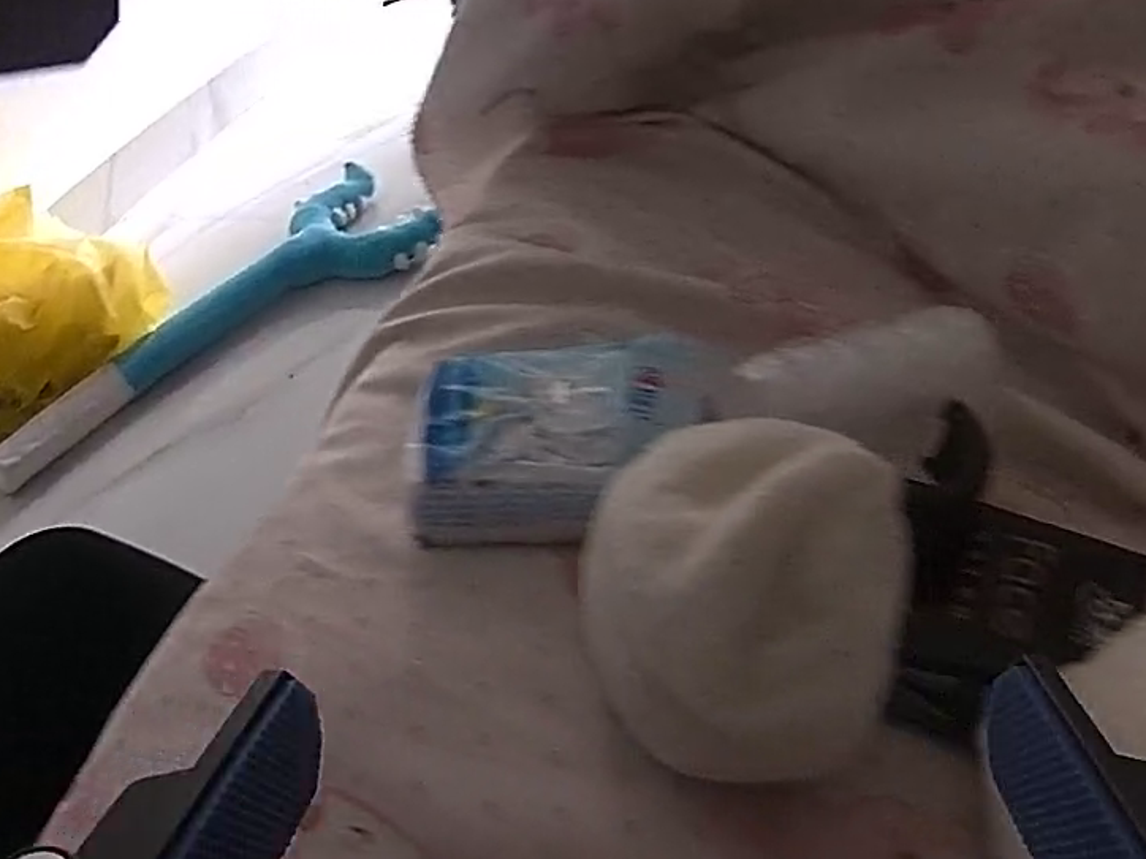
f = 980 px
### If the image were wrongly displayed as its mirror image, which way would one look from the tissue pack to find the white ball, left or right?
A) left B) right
A

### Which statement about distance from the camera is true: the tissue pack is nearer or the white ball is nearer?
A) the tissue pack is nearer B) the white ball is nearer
B

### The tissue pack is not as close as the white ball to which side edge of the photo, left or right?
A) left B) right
B

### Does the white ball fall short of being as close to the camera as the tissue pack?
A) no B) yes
A

